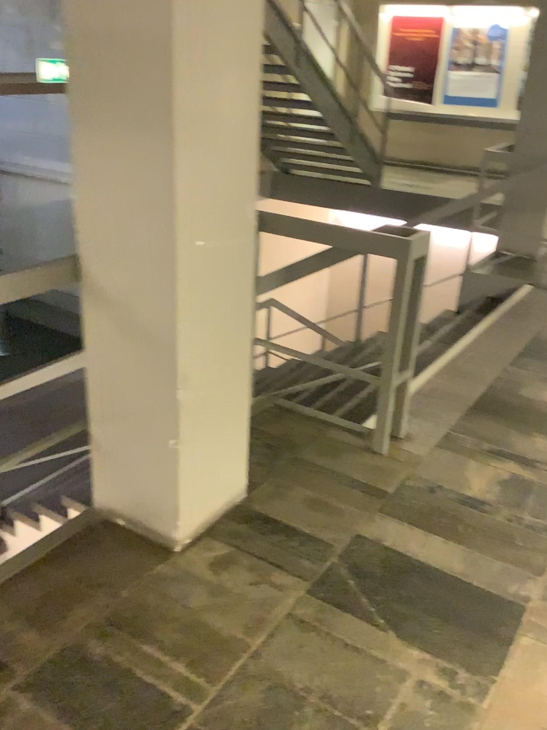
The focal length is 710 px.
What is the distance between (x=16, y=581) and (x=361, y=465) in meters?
1.32

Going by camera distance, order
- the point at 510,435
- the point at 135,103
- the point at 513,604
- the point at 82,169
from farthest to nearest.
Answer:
1. the point at 510,435
2. the point at 513,604
3. the point at 82,169
4. the point at 135,103

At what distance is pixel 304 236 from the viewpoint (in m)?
2.74

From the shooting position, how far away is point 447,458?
289 centimetres

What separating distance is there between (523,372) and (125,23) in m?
2.77

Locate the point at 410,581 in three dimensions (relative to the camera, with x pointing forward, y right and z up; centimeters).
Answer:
(219, 42, -67)

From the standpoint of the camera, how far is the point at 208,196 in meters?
2.00

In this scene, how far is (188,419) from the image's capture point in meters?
2.20

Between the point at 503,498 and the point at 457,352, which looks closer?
the point at 503,498

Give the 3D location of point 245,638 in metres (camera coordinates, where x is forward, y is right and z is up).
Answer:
(1.95, -0.08, -0.75)

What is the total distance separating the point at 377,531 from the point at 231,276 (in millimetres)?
999

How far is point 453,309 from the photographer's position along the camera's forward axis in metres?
4.78

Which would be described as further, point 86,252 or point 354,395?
point 354,395

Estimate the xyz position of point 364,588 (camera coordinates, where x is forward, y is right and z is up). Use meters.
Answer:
(2.16, 0.28, -0.68)

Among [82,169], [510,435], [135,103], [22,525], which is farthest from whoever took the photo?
[22,525]

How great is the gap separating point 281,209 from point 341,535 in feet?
4.08

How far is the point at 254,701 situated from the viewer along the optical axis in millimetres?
1766

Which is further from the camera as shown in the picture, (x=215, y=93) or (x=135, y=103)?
(x=215, y=93)

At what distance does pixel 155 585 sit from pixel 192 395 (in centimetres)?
57

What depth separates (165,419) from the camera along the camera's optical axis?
208 cm

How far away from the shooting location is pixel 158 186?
1806mm

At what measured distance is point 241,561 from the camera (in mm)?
2247

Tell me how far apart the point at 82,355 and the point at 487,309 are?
10.8 ft
